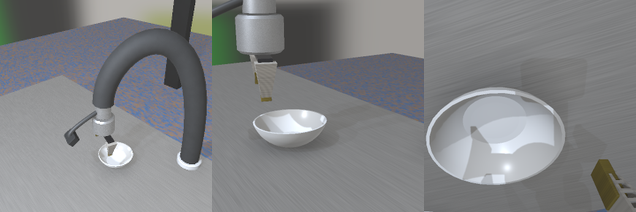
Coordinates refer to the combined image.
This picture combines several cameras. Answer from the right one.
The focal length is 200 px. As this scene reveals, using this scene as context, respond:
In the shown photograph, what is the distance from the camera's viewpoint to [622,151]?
0.976 ft

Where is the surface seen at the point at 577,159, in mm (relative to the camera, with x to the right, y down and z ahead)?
(63, 73, 294)

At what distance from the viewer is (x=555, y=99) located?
0.731 feet

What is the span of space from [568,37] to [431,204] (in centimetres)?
32.6

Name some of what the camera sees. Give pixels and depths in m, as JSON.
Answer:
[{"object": "bowl", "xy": [495, 136], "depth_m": 0.236}]

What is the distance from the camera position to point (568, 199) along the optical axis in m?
0.363

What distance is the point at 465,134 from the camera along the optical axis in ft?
0.736

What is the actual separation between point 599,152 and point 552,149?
10.1cm

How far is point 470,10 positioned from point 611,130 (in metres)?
0.211

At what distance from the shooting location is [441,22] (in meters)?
0.153

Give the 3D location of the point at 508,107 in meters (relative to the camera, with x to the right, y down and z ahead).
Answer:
(-0.023, 0.002, 0.213)

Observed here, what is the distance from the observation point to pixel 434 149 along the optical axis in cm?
18.8

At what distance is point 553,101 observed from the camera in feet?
0.736

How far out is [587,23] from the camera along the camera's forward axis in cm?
17.8
